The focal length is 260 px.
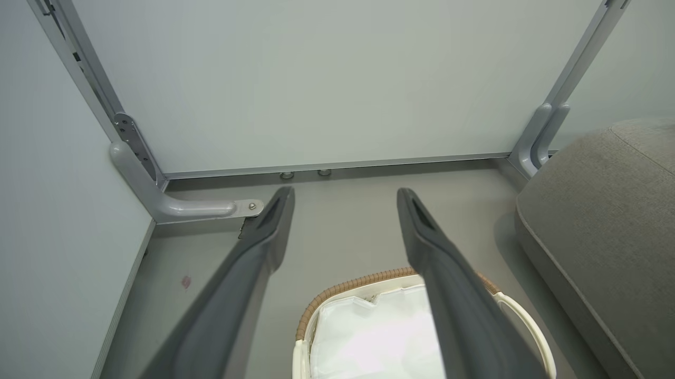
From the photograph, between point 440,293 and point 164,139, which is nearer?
point 440,293

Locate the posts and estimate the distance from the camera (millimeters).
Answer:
[558, 105], 661 millimeters

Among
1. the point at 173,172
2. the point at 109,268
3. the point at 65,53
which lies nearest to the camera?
the point at 65,53

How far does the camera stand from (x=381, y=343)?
1.275ft

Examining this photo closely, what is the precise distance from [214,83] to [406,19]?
369 mm

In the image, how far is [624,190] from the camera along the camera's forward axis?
34.9cm

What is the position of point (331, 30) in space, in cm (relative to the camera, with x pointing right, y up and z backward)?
(-1.3, 26.2, -45.0)

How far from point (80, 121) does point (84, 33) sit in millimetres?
164

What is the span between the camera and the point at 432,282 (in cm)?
7.2

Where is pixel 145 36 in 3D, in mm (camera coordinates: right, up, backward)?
(-312, 232, -400)

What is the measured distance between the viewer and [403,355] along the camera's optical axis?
0.383 m

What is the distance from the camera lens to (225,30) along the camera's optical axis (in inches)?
16.48

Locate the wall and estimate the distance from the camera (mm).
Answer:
[316, 78], 503 mm

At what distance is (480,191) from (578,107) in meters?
0.345

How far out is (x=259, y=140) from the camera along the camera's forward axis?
57.5 cm

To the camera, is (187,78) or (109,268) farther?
(187,78)

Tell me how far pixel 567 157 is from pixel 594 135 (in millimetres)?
50

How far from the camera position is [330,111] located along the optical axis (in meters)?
0.558

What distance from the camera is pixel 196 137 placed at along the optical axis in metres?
0.541

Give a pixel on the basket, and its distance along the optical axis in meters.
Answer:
(358, 281), 0.364 meters
